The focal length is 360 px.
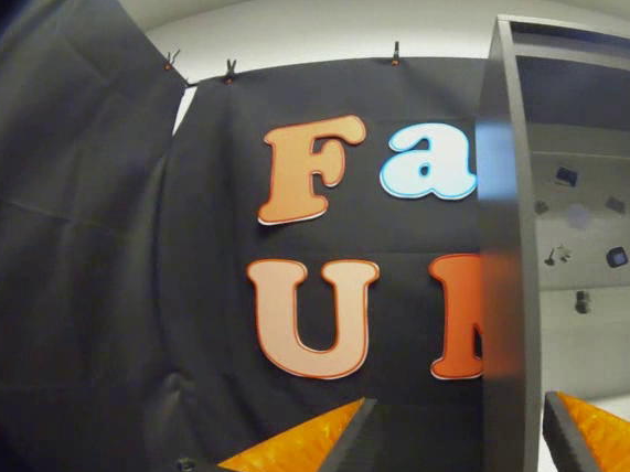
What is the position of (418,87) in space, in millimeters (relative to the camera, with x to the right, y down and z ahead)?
(246, -457, 847)

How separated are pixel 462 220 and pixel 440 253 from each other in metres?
0.094

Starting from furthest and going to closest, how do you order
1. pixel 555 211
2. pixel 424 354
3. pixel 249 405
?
1. pixel 249 405
2. pixel 424 354
3. pixel 555 211

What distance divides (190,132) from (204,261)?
432mm

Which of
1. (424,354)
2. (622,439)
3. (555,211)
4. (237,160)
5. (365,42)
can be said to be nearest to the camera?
(622,439)

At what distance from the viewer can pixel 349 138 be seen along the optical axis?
33.44 inches

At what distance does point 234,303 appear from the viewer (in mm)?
853

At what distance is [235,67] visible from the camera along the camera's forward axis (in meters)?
1.257

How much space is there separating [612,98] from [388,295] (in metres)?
0.599

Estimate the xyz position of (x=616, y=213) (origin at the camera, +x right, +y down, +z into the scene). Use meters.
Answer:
(0.516, -0.050, 0.448)

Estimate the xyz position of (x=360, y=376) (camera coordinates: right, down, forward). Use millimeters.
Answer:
(75, 335, 693)

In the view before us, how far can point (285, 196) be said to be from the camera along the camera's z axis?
858mm

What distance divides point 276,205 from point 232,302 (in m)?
0.287

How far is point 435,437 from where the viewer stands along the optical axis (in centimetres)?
60.7

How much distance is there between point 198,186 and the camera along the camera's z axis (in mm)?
931

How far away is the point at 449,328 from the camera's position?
0.639m

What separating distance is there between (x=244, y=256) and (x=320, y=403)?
42.1cm

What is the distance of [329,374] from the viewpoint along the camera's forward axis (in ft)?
2.354

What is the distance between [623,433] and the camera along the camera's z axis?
65 millimetres

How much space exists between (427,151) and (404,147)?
0.058m

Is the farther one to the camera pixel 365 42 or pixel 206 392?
pixel 365 42

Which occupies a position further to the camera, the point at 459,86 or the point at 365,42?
the point at 365,42

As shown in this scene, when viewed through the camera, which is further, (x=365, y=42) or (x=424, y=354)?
(x=365, y=42)
